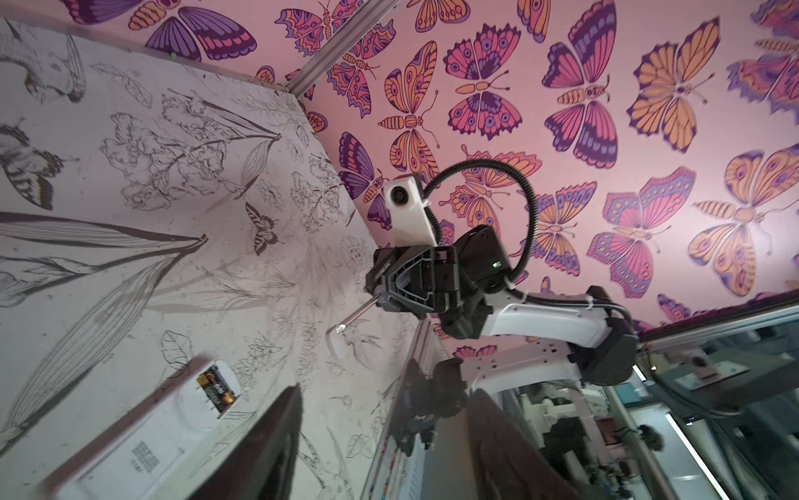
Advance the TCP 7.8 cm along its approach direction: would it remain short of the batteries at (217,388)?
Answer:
Yes
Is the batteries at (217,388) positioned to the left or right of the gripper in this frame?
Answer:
Left
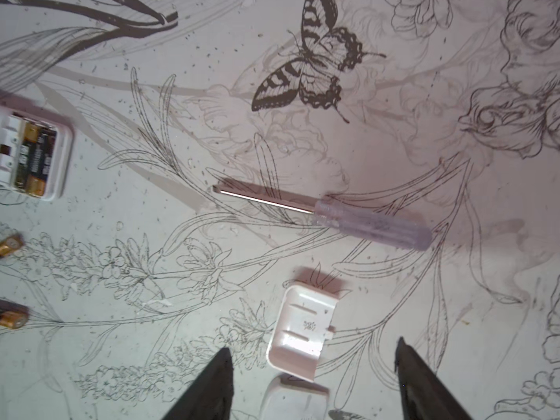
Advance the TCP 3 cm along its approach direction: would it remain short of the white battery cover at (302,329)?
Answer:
Yes
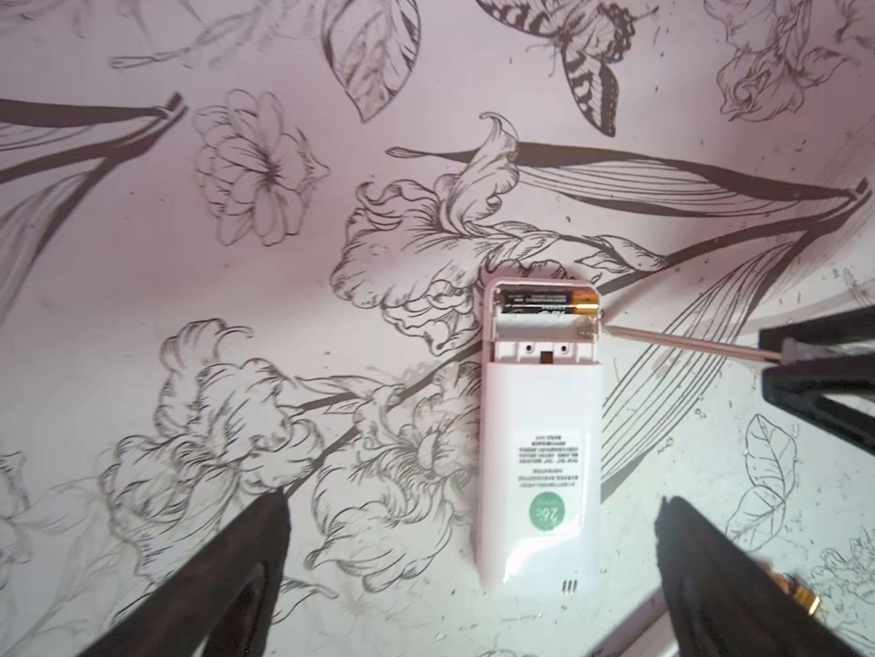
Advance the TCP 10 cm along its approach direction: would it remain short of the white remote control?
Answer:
No
